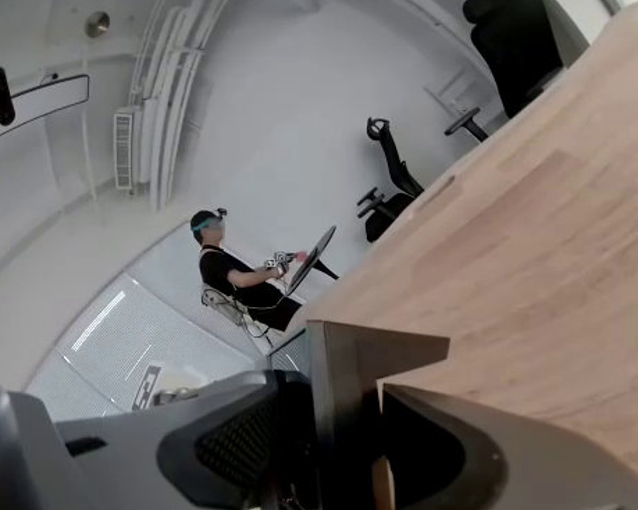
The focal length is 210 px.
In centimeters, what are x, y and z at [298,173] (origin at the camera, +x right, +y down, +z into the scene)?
(-21.5, -85.0, 213.5)

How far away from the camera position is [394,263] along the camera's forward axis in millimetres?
364

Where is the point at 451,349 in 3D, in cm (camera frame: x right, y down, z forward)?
(11.6, 8.0, 15.4)

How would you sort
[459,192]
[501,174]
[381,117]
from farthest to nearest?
1. [381,117]
2. [459,192]
3. [501,174]

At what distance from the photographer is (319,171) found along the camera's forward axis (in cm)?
207.2

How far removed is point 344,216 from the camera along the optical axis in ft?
7.30

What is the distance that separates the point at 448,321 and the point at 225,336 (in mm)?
2359

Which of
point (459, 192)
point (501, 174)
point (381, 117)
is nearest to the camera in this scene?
point (501, 174)

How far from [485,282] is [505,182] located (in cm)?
15.5

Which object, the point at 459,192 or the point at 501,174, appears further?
the point at 459,192

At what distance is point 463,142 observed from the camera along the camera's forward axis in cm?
151.9

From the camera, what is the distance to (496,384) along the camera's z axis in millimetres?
99

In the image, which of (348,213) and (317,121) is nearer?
(317,121)

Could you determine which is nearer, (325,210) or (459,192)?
(459,192)

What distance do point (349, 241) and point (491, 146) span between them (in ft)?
6.77

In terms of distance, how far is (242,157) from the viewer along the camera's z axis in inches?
86.91

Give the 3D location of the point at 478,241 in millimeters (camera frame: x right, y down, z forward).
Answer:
(180, -20, 205)

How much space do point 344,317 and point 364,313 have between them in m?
0.08

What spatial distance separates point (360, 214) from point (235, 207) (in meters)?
1.71

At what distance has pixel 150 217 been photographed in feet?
7.64

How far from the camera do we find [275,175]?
2.22 meters

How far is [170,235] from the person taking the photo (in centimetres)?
237.3

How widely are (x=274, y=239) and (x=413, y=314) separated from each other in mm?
2515
